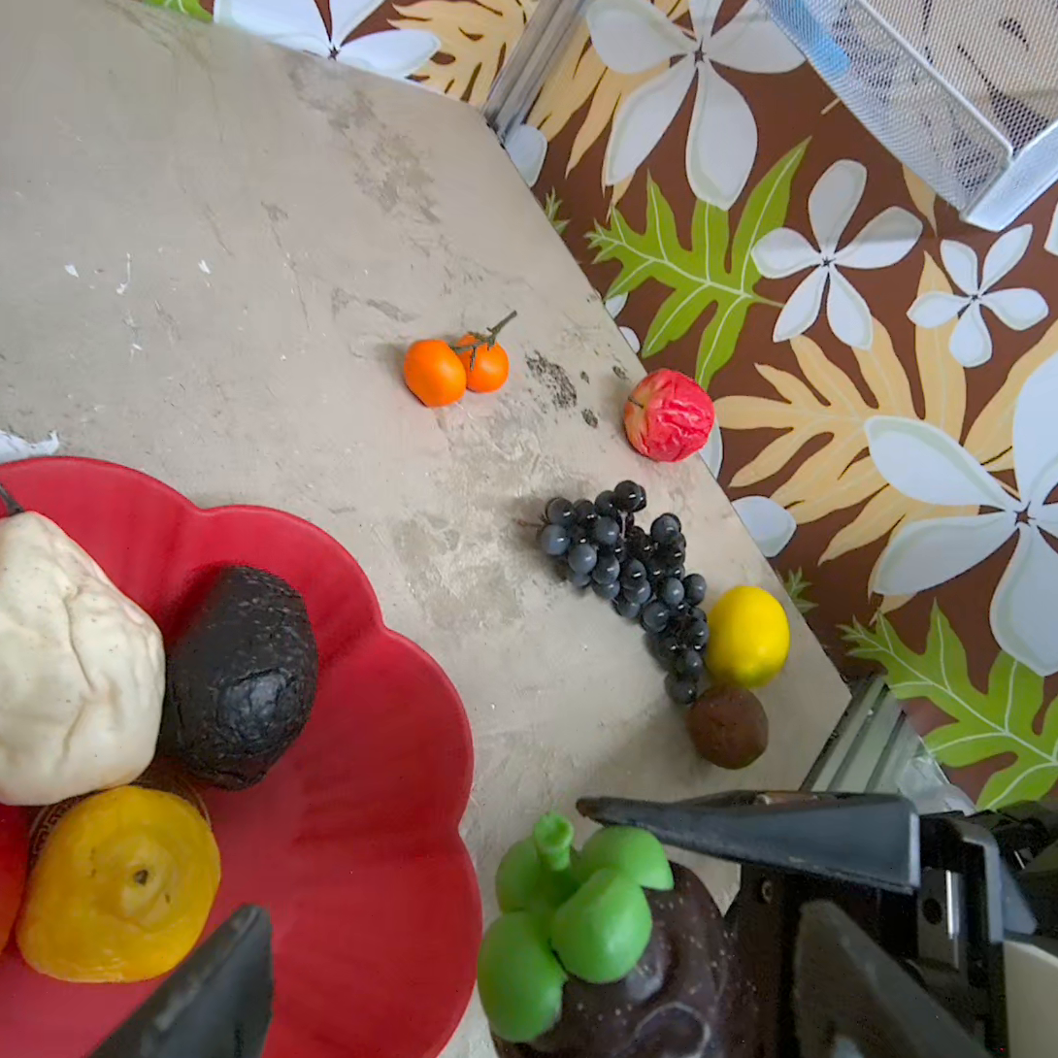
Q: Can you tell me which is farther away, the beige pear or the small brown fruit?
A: small brown fruit
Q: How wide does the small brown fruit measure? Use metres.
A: 0.052
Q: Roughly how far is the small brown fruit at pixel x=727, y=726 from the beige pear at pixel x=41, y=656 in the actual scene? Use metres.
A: 0.374
